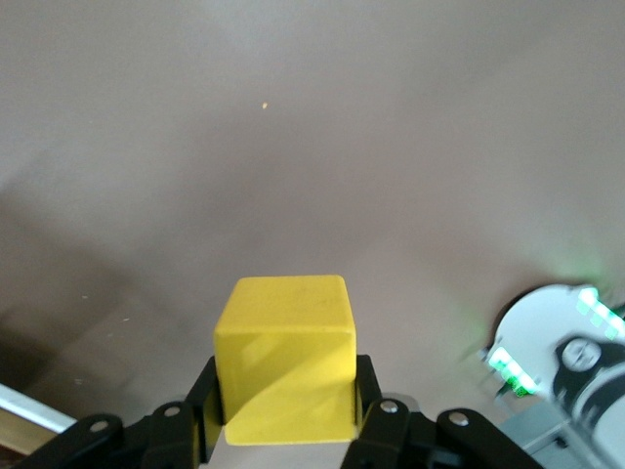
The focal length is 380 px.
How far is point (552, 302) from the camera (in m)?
0.550
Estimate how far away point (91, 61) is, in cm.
34.7
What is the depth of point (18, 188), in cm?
38.4
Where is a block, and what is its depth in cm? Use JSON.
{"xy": [286, 360], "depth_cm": 13.2}
